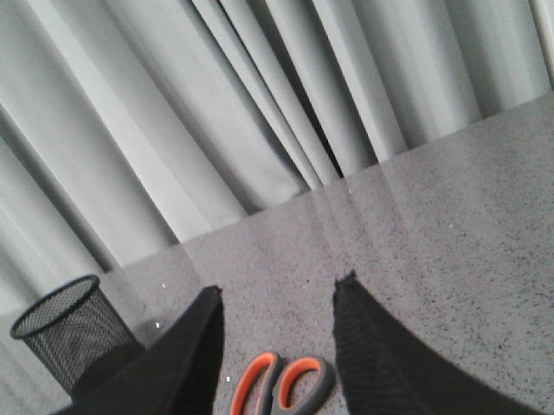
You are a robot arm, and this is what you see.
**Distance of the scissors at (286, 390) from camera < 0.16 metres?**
Nope

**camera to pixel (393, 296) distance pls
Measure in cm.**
35.5 centimetres

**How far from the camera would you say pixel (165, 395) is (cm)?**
6.5 centimetres

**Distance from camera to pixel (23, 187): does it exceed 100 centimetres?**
Nope

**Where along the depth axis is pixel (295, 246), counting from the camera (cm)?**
52.1 centimetres

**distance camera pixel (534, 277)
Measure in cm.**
30.5 centimetres

